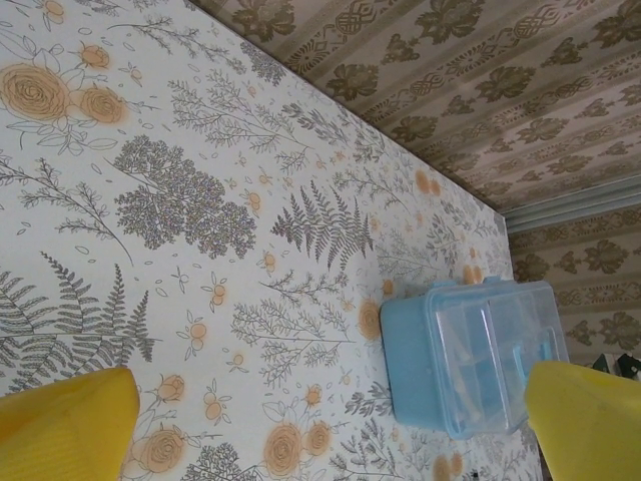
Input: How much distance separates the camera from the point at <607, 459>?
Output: 68 mm.
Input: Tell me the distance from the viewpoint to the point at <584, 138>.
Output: 615 mm.
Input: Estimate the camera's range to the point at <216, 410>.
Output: 297 mm.
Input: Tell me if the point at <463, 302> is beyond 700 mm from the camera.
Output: No.
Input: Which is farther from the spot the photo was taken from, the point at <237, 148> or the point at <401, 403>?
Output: The point at <401, 403>.
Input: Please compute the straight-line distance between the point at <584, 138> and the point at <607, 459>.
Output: 687 mm.
